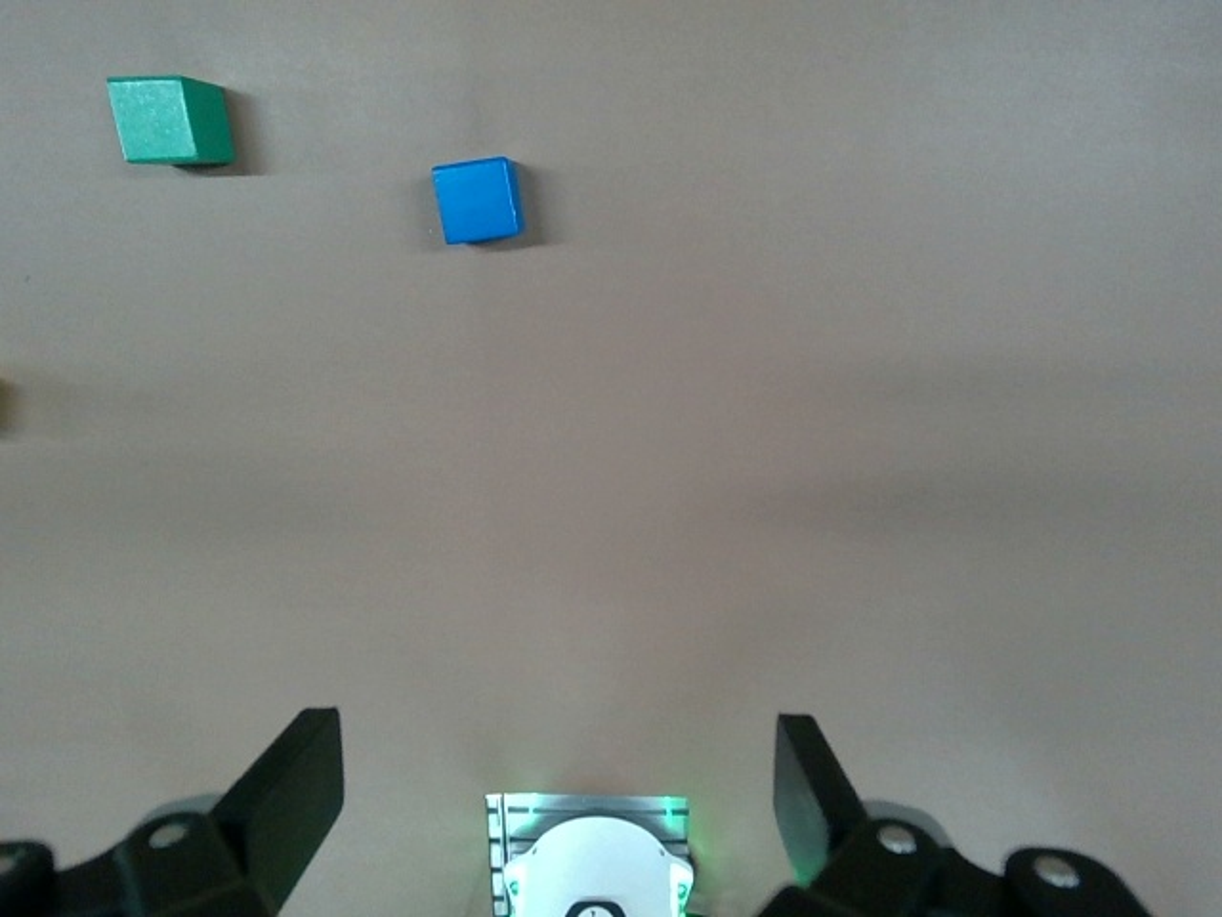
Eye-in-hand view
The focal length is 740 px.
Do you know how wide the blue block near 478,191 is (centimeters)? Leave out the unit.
5.3
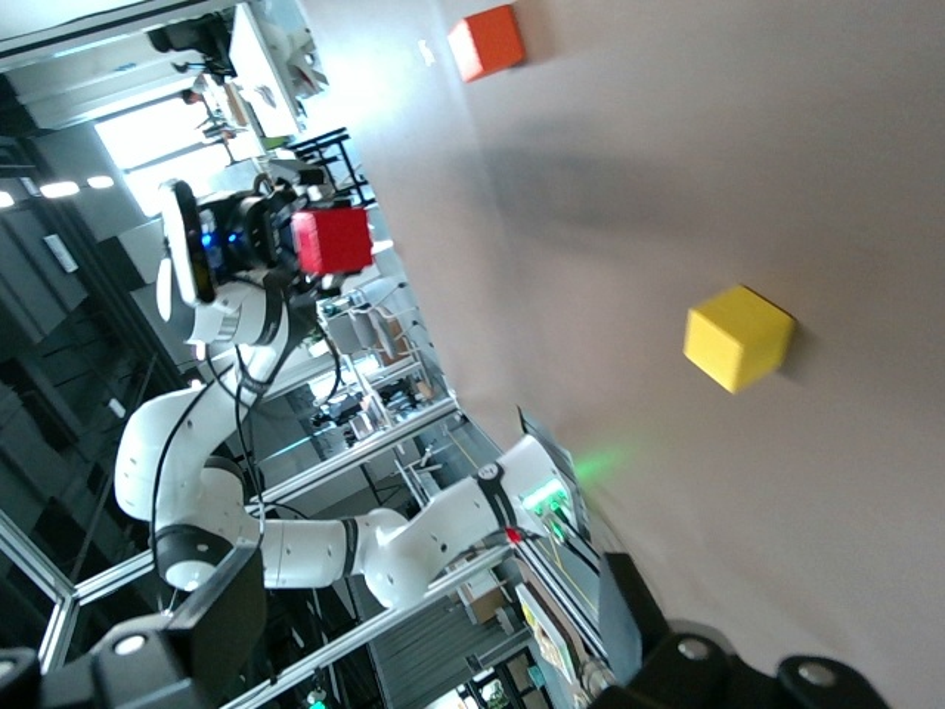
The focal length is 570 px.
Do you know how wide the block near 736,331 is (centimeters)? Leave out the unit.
7.0
